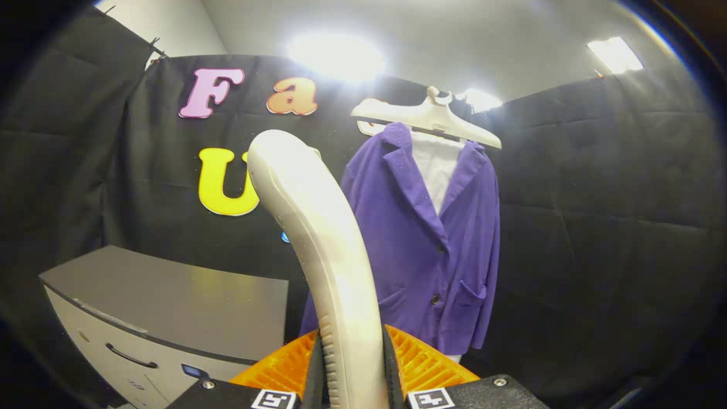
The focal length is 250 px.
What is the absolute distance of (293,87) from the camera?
1.019 metres

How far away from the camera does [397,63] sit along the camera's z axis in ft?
5.077

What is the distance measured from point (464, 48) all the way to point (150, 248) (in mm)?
2525

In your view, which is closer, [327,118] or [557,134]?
[557,134]

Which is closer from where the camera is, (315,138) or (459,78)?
(315,138)

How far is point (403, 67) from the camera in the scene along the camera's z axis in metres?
1.561

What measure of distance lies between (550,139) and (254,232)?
1.258 m

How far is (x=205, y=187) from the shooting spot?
882 mm

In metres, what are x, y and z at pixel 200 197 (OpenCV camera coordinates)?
(-0.653, -0.045, 0.872)

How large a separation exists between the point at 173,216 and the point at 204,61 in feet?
2.894

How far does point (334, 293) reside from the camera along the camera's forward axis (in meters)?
0.114

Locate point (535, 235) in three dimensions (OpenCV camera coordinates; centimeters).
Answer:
(63.5, 11.9, 77.2)

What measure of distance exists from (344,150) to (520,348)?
1145 millimetres

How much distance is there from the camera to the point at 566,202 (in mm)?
670

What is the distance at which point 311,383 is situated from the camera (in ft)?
0.241

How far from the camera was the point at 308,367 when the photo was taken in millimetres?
86

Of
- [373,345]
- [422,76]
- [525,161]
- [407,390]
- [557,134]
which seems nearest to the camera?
[407,390]
